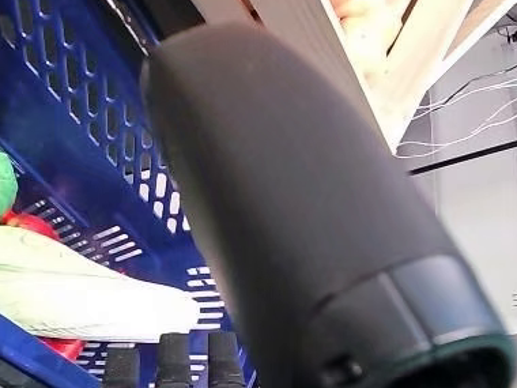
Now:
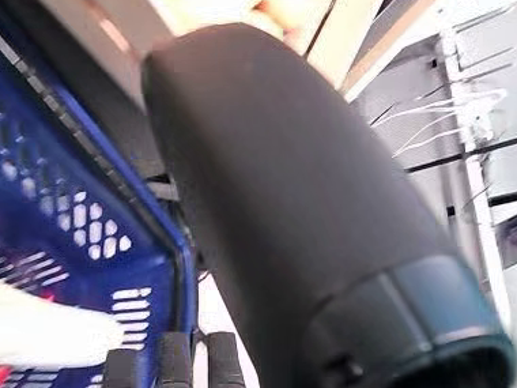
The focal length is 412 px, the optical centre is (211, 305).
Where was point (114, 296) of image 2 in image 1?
[190, 272]
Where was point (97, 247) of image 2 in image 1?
[175, 219]
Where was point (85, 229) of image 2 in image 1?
[163, 200]
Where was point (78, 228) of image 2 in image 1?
[157, 198]
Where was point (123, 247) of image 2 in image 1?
hidden
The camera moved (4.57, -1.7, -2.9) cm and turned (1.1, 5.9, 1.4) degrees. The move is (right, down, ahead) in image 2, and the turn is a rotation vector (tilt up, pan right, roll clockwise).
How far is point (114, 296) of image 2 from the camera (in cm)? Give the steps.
Same point in image 1: (190, 272)
Lens distortion: small
With the camera's turn undone = (190, 272) rotated by (-1.1, -5.9, -1.4) degrees = (146, 281)
Shift in x = 146 - 114 = 32 px
Pixels from centre = 146 - 211 = -65 px
Depth = (focal length * move right - pixels from centre * move ahead) / shift = (412 * 4.57 - (-65) * (-2.9)) / 32 = (1882.84 - 188.5) / 32 = 1694.34 / 32 = 52.9 cm
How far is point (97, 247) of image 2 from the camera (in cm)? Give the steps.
Same point in image 1: (175, 219)
Lens distortion: small
With the camera's turn undone = (175, 219) rotated by (-1.1, -5.9, -1.4) degrees = (130, 227)
Shift in x = 130 - 97 = 33 px
Pixels from centre = 130 - 211 = -81 px
Depth = (focal length * move right - pixels from centre * move ahead) / shift = (412 * 4.57 - (-81) * (-2.9)) / 33 = (1882.84 - 234.9) / 33 = 1647.94 / 33 = 49.9 cm
